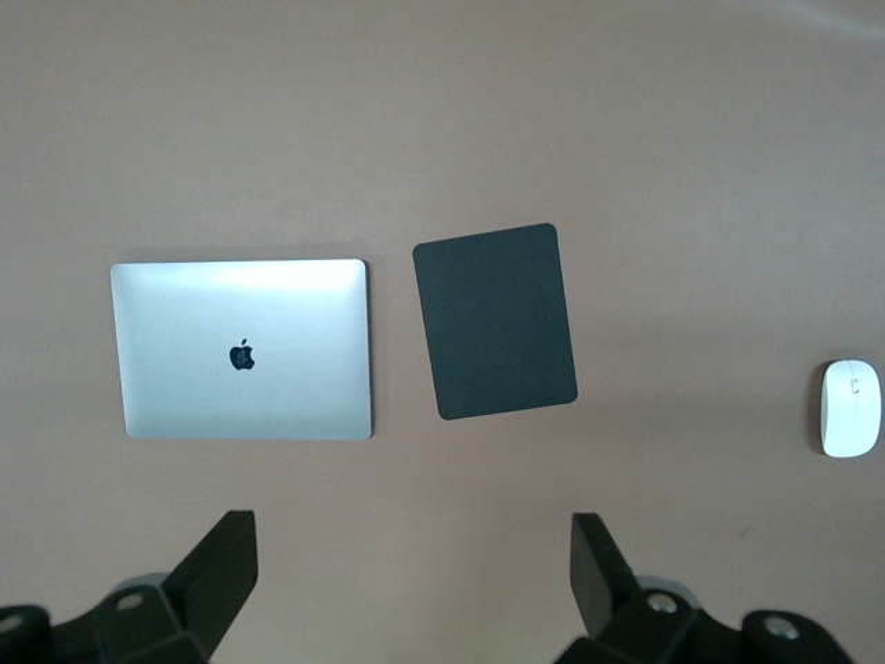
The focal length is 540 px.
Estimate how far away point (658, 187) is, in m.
0.594
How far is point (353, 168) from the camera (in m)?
0.608
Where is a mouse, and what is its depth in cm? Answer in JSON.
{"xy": [849, 394], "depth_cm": 58.9}
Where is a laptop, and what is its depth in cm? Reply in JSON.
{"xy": [238, 349], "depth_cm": 63.1}
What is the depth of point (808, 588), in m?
0.644
